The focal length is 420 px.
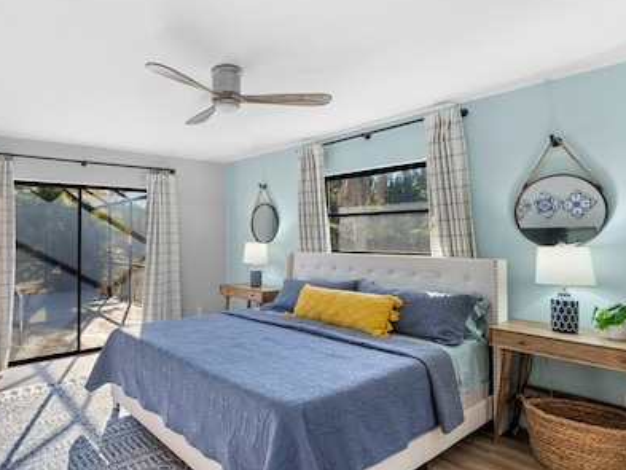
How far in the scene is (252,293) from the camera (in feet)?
15.7

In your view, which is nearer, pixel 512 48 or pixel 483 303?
pixel 512 48

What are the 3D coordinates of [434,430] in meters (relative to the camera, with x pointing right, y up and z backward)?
(0.67, -1.14, -2.57)

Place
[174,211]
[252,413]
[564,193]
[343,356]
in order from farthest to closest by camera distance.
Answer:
[174,211] > [564,193] > [343,356] > [252,413]

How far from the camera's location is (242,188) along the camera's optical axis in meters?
5.76

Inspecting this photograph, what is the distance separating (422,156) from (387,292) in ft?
4.18

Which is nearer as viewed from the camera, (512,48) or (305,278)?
(512,48)

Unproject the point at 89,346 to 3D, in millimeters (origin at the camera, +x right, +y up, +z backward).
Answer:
(-2738, -1369, -4665)

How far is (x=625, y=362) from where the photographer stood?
2.62 meters

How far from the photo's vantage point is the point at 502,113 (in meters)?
3.54

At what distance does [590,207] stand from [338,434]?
2344 mm

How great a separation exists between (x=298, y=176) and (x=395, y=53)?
2247mm

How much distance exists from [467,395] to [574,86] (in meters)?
2.20

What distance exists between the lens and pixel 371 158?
4344mm

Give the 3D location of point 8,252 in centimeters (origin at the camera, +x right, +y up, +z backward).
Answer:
(-317, -18, -384)

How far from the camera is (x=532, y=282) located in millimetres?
3397

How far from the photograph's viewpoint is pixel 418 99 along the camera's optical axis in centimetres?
360

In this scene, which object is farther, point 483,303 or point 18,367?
point 18,367

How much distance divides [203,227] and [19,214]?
2.34 meters

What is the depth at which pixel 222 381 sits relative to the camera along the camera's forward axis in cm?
205

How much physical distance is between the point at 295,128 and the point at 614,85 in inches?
93.6

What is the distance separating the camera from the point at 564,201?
3.25 metres

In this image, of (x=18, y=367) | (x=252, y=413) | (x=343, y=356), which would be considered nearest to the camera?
(x=252, y=413)
